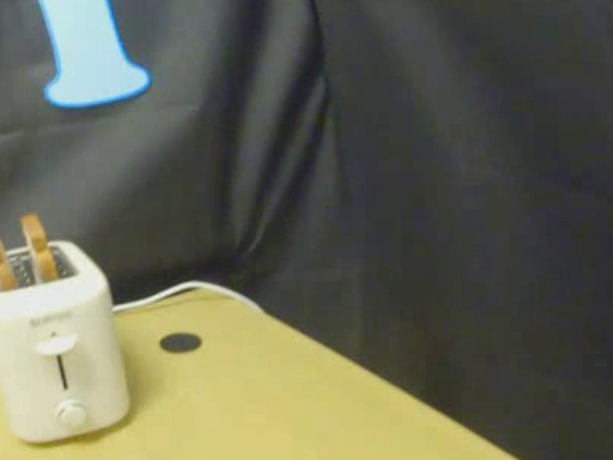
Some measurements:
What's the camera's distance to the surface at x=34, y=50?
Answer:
approximately 611 mm
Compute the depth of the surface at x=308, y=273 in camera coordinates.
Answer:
approximately 897 mm
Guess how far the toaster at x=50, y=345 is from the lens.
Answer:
approximately 349 mm
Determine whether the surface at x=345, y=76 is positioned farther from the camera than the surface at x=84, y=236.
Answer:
yep
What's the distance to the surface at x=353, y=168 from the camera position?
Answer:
approximately 918 mm
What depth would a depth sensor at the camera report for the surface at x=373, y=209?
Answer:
approximately 910 mm
